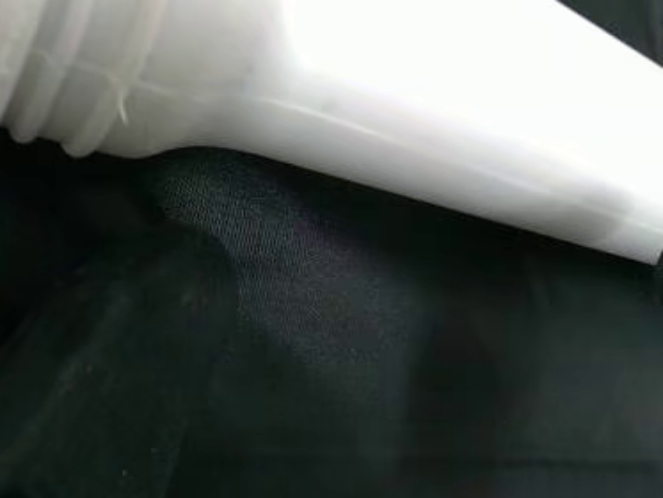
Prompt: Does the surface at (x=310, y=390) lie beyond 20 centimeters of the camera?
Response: No.

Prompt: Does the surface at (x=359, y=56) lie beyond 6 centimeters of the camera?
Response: Yes.

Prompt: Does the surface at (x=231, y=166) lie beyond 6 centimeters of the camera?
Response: Yes.

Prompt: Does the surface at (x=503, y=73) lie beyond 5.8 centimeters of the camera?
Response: Yes.

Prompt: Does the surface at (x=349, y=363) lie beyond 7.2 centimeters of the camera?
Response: Yes.

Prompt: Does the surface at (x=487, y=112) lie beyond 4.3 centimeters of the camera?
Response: Yes.

